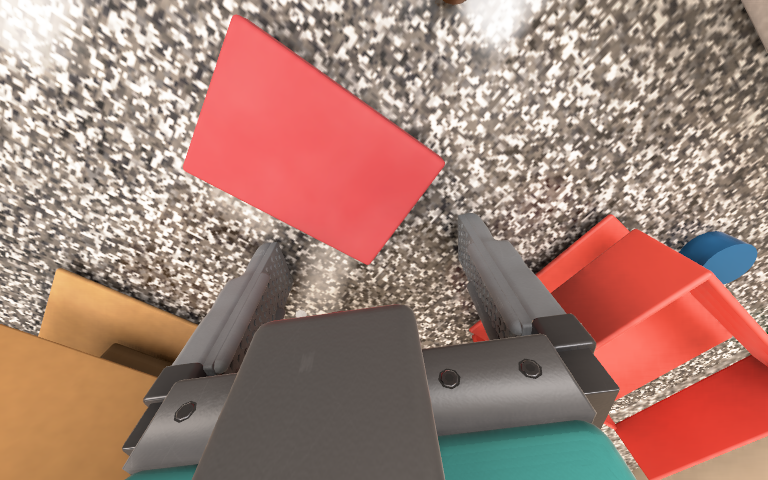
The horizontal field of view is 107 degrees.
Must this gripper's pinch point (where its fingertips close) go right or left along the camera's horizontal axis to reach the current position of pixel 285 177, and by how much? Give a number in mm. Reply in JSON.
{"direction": "left", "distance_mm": 36}

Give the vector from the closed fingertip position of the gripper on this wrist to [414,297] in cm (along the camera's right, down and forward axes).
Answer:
(2.6, 3.0, 1.9)

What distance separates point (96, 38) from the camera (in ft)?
0.355

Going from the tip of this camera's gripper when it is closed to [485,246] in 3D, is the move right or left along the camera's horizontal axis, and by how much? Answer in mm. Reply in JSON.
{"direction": "right", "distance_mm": 50}

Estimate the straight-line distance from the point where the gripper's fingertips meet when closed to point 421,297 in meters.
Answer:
0.047

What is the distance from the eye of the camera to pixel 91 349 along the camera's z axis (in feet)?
0.589

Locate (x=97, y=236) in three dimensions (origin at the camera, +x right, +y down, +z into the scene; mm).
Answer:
(-148, -2, 149)

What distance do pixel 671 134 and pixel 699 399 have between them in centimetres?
17.7

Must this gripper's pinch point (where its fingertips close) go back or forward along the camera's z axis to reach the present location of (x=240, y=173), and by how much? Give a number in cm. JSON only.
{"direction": "back", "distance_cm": 3.4}

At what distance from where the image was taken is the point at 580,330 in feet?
0.258

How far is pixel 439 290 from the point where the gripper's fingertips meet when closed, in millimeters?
51

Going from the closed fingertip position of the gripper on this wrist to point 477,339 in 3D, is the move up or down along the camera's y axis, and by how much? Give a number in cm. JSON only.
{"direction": "down", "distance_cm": 5.4}

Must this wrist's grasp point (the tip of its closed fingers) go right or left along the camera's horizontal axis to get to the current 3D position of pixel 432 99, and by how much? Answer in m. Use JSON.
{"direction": "right", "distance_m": 0.028}

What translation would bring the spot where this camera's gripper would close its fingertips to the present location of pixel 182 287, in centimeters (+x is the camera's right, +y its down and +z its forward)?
(-10.9, 2.2, 0.8)

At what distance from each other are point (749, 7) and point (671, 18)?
0.026m

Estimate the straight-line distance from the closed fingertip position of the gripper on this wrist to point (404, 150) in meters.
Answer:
0.059

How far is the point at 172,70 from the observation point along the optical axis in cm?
11.4

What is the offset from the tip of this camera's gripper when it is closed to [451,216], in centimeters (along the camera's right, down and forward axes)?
(4.2, -1.8, -0.8)

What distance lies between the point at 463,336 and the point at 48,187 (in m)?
0.238

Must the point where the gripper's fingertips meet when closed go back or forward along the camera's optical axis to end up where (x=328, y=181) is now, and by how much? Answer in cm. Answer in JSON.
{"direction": "back", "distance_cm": 3.1}
